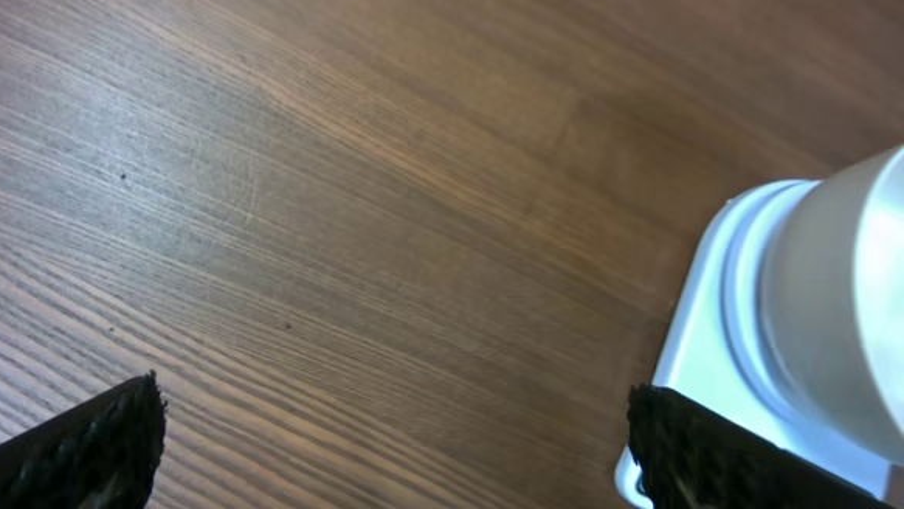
The along-axis distance from the fingertips to the white bowl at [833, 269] works out to 11 centimetres.
For the fingers to line up with the white bowl, the hand should shift 18 centimetres to the right.
